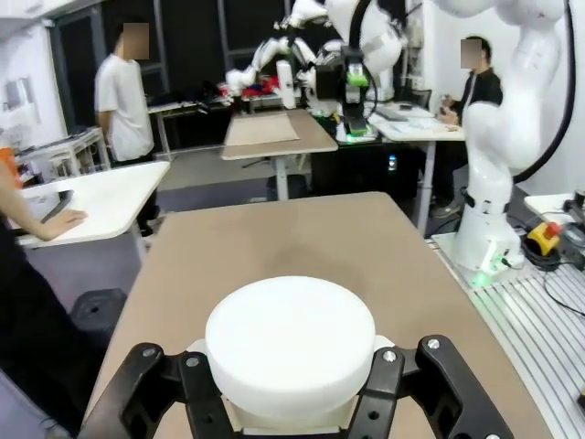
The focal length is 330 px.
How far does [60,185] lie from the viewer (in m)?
1.21

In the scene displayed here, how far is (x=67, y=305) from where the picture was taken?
76.16 inches

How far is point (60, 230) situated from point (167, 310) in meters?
0.56

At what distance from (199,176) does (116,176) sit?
2.58 metres

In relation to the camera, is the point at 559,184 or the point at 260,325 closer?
the point at 260,325

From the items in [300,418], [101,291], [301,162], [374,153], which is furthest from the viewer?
[301,162]

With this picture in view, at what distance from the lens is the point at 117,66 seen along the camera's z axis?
5.878 feet

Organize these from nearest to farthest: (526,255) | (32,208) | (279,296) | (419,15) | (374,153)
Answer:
(279,296) → (526,255) → (32,208) → (374,153) → (419,15)

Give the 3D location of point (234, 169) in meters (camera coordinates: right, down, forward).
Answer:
(-0.672, -0.654, 3.805)

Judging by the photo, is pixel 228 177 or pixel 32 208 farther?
pixel 228 177

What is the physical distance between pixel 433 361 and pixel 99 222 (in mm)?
986

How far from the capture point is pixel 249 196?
3101 mm

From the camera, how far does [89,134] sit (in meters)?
3.33

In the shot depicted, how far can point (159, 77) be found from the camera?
403.1 centimetres

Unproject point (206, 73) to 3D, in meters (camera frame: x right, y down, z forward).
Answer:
(-1.171, -2.075, 4.100)

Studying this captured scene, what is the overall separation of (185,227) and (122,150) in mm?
1676

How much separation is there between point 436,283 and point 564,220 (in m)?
0.71

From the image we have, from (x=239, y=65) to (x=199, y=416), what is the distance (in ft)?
15.23

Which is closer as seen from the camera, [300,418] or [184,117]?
[300,418]

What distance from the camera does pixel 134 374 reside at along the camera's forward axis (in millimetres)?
95

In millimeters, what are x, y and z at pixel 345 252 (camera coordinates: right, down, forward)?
(106, 53, 638)

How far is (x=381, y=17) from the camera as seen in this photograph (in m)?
0.52

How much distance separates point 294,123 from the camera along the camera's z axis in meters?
2.18
